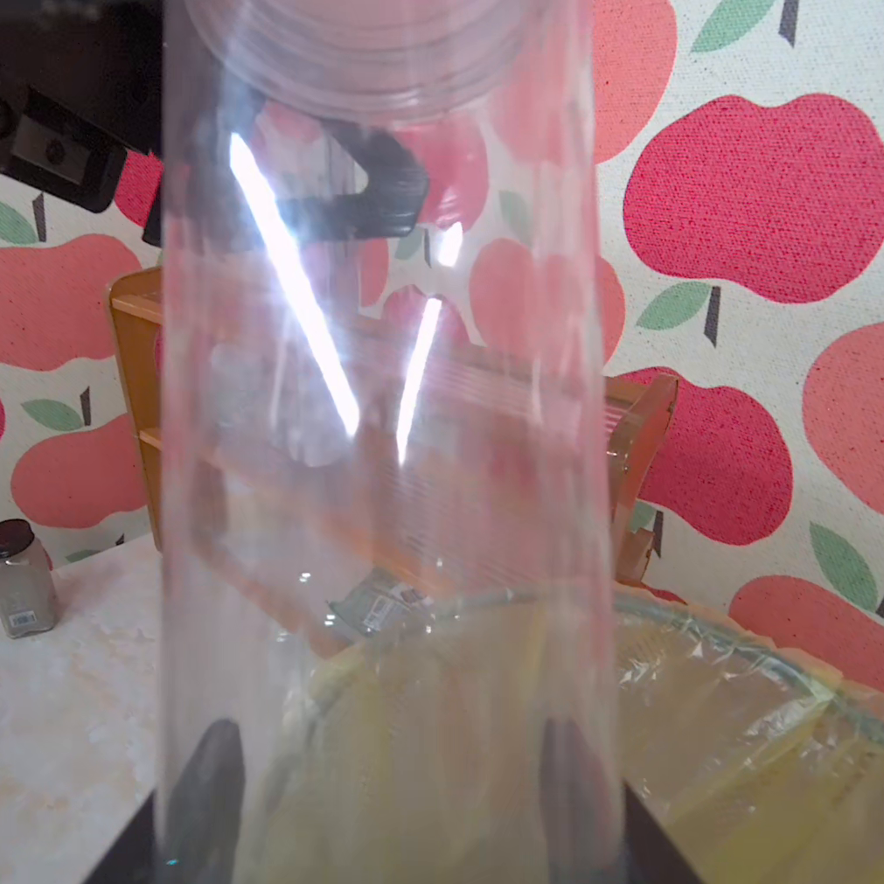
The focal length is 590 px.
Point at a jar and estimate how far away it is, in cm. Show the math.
Location: (15, 557)
Edge pixels: (1, 521), (38, 632)
Apparent span = √((38 - 1)² + (632 - 521)²) = 117 px
Physical span ≈ 11.2 cm
Distance = focal length × physical span / apparent span = 590 × 11.2 / 117 = 56.5 cm
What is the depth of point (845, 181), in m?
0.40
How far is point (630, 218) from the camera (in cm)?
51.9
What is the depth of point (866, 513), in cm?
43.9
